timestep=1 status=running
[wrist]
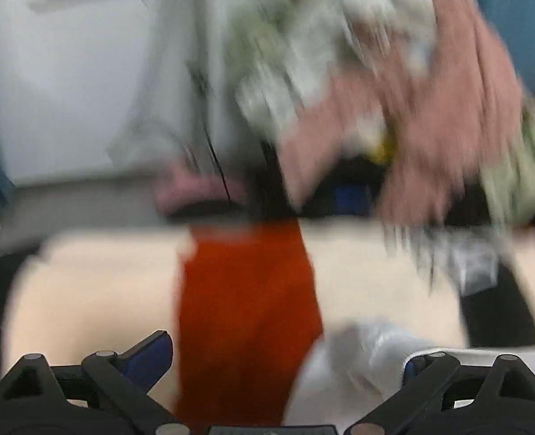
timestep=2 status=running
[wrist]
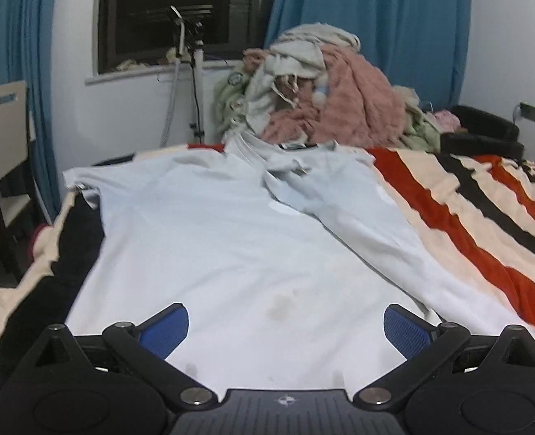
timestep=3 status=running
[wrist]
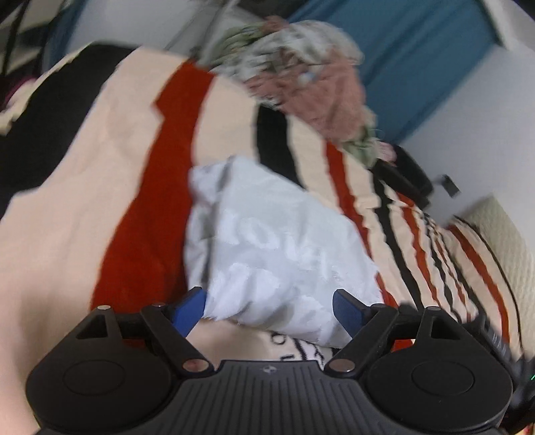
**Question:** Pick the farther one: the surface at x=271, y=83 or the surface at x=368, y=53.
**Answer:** the surface at x=368, y=53

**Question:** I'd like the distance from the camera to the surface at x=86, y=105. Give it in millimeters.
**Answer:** approx. 219 mm

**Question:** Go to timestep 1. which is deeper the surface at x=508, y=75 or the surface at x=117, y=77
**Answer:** the surface at x=117, y=77

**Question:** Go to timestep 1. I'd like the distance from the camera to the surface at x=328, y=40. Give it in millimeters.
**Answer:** approx. 636 mm

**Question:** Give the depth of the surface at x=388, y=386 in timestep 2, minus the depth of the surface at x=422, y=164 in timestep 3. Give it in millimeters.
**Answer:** -1687 mm

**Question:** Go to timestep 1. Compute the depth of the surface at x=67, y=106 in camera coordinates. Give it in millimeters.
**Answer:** approx. 968 mm

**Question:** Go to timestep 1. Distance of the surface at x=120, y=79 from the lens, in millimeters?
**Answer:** approx. 961 mm

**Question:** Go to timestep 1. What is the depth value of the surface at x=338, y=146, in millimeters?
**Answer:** approx. 666 mm

